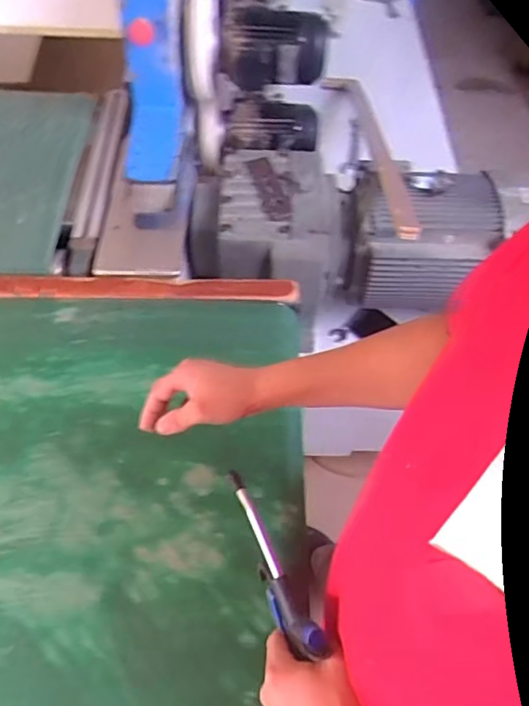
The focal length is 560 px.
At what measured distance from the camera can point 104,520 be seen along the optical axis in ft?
2.179

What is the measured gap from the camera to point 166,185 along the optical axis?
1013mm

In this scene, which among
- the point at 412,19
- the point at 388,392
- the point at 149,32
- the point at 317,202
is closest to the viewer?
the point at 388,392

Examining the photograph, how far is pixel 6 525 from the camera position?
2.164 feet

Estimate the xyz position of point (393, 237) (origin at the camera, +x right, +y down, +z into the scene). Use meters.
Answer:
(0.234, -0.209, 1.019)

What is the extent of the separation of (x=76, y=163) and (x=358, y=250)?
58.0 centimetres

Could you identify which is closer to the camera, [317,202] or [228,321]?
[228,321]

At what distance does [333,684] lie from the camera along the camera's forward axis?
465 millimetres

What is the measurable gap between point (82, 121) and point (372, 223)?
0.602m

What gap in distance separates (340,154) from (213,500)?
1.181 meters

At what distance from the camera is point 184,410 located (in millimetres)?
569

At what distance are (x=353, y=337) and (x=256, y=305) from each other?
419 mm

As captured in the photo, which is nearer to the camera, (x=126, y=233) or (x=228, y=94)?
(x=126, y=233)

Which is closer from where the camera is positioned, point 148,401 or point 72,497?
point 148,401

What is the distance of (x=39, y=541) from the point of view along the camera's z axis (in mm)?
650

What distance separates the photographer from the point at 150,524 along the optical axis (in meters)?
0.664

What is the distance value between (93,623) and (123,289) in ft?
1.543

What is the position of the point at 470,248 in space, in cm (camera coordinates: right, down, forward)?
(37.6, -19.0, 102.1)

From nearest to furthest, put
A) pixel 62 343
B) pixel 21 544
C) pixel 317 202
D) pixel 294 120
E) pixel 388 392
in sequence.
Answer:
pixel 388 392, pixel 21 544, pixel 62 343, pixel 317 202, pixel 294 120

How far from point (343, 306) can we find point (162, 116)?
52.0cm

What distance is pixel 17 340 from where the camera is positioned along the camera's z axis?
807mm

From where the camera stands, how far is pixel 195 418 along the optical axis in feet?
1.842

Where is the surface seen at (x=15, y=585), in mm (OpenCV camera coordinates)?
(-277, 259, 625)
